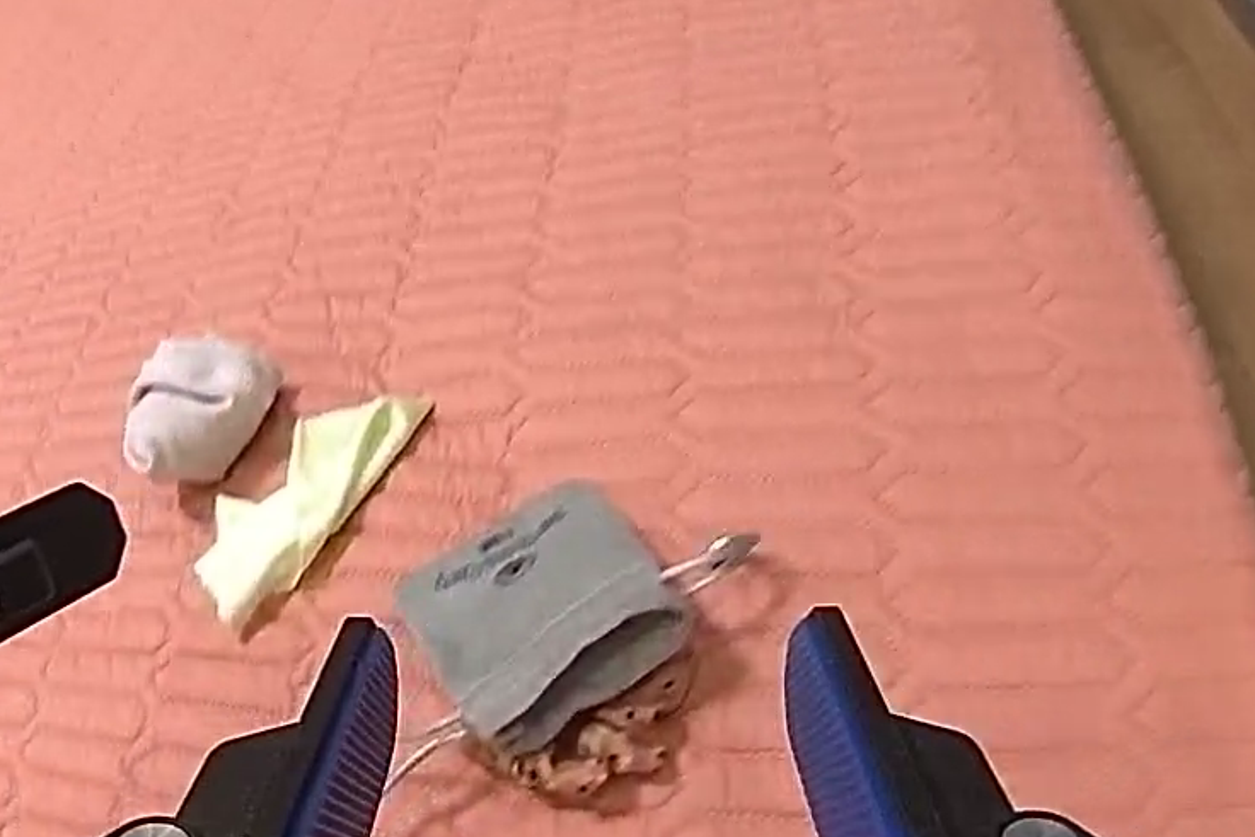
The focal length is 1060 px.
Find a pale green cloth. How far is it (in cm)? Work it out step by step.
Pixel: (265, 542)
Edges: (212, 596), (368, 402)
Apparent span = sqrt((368 - 212)^2 + (596 - 402)^2) = 249 px
Physical span: about 9.3 cm
Distance from the camera = focal length * physical span / apparent span = 1060 * 9.3 / 249 = 39.6 cm
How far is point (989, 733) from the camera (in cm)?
25.0
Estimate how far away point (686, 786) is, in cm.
26.7
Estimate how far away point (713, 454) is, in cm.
33.5
